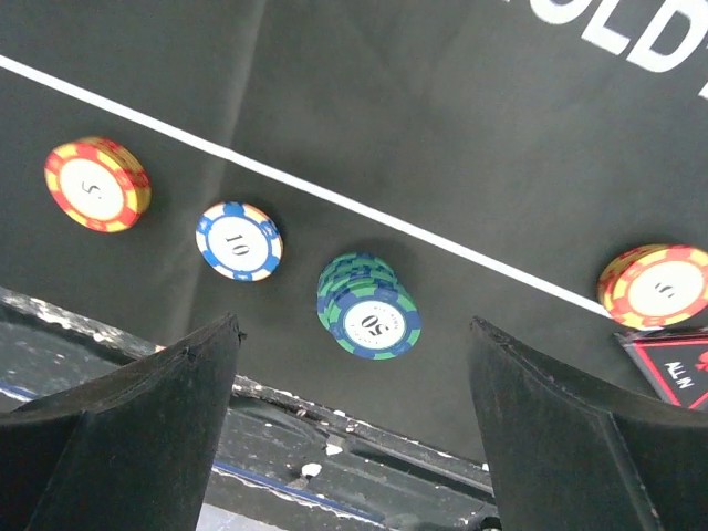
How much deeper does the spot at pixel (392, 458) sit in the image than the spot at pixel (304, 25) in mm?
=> Approximately 139 millimetres.
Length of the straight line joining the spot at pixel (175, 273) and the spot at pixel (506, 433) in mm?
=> Approximately 181 millimetres.
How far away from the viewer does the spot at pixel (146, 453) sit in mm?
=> Approximately 83 millimetres.
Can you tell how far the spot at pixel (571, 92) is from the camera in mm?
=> Approximately 159 millimetres.
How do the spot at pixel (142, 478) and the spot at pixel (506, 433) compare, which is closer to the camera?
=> The spot at pixel (142, 478).
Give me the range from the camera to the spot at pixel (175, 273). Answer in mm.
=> Approximately 226 millimetres.
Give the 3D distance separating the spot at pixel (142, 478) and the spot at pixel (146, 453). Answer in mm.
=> Approximately 5 millimetres.
